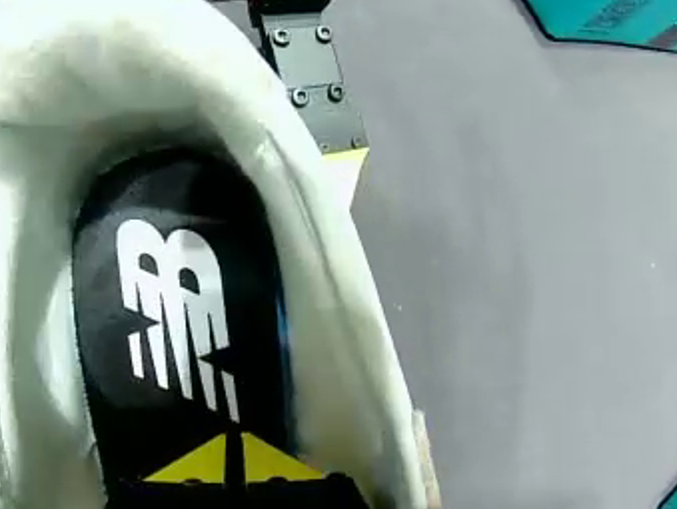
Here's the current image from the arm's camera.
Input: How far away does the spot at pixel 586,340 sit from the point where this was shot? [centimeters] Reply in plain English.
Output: The depth of the spot at pixel 586,340 is 18.6 centimeters.
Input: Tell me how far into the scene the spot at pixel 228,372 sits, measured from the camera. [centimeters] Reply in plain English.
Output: The camera sees the spot at pixel 228,372 at a depth of 10.9 centimeters.
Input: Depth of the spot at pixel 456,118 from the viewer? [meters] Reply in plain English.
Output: In camera coordinates, the spot at pixel 456,118 has a depth of 0.185 meters.
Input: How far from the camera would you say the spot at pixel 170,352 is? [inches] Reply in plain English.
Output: From where the picture was taken, the spot at pixel 170,352 is about 4.2 inches away.
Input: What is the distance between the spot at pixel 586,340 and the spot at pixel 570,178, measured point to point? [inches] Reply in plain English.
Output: The vector from the spot at pixel 586,340 to the spot at pixel 570,178 has a length of 3.2 inches.
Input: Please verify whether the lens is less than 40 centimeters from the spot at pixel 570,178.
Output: Yes.
